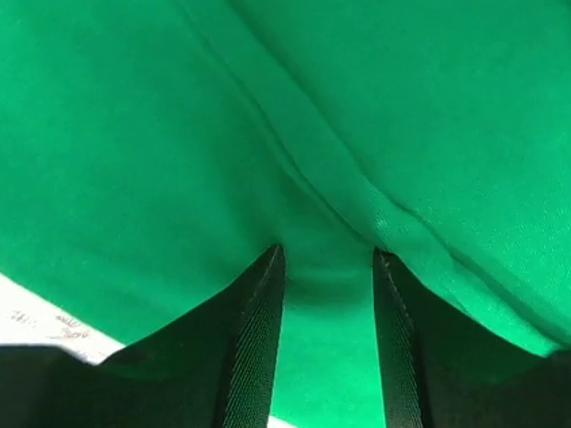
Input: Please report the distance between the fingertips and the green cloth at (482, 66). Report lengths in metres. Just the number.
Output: 0.067
